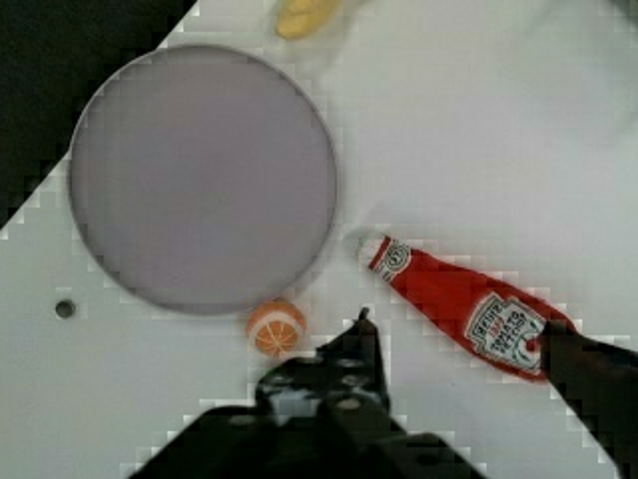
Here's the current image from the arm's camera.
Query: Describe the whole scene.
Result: A black robot gripper reaches over a white surface holding a large round greyish-purple plate. A small orange toy-like fruit piece sits by the plate's lower edge, and a red ketchup bottle lies on the right. A yellow object is partly visible at the top, and a dark area fills the upper left corner.
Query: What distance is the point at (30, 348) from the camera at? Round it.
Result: 57 cm
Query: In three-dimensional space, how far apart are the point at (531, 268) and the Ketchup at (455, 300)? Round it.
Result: 9 cm
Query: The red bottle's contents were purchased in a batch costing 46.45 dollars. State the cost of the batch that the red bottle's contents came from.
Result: The batch cost 46.45 dollars.
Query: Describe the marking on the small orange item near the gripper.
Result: White citrus-segment lines
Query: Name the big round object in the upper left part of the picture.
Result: A greyish-purple plate
